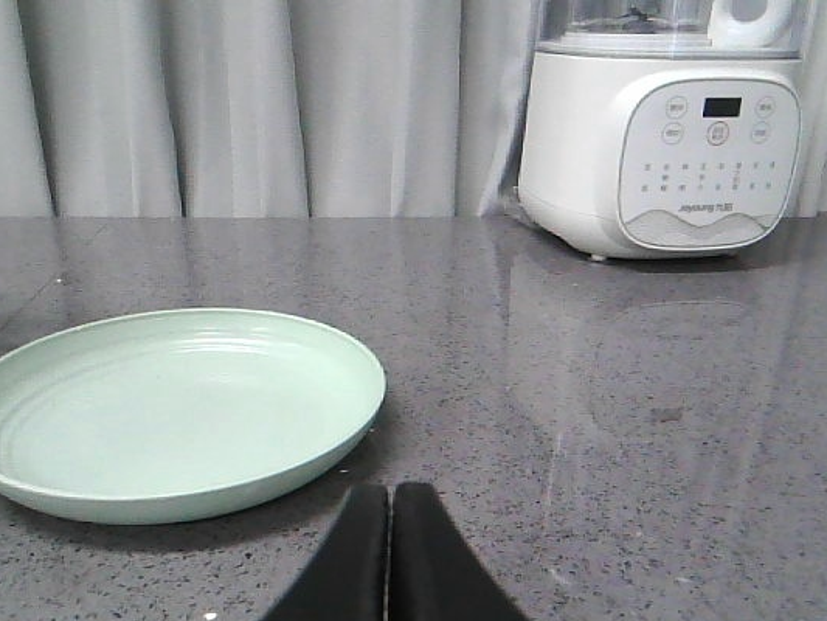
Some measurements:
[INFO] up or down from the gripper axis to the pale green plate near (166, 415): Down
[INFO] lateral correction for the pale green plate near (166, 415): Left 4 in
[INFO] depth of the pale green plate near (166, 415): 15 in
